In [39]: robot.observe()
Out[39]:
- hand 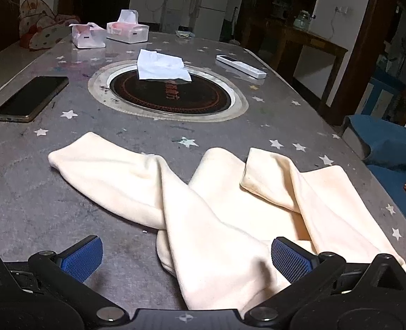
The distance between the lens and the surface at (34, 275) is 74 mm.
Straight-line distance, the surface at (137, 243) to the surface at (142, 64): 481 mm.
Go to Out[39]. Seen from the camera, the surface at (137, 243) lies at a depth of 214 mm.
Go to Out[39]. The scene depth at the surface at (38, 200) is 220 mm.
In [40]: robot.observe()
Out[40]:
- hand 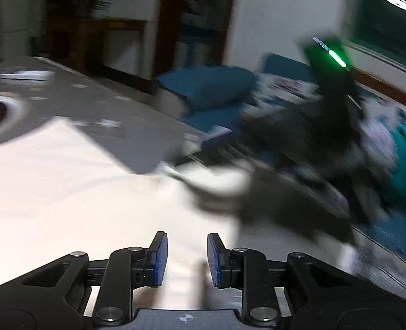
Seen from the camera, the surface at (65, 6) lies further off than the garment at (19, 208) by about 3074 mm.
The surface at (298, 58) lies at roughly 1624 mm from the camera.
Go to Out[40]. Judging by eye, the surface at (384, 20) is 1604 mm from the camera.
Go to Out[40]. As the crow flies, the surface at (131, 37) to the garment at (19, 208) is 2801 mm.
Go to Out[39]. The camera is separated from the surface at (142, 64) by 576 mm.
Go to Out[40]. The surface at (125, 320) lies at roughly 57 mm from the camera.
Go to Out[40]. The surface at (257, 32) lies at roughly 1734 mm from the camera.
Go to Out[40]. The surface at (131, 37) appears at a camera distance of 2538 mm.
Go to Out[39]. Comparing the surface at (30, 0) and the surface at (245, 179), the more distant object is the surface at (30, 0).
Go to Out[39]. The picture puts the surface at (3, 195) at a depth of 211 mm.
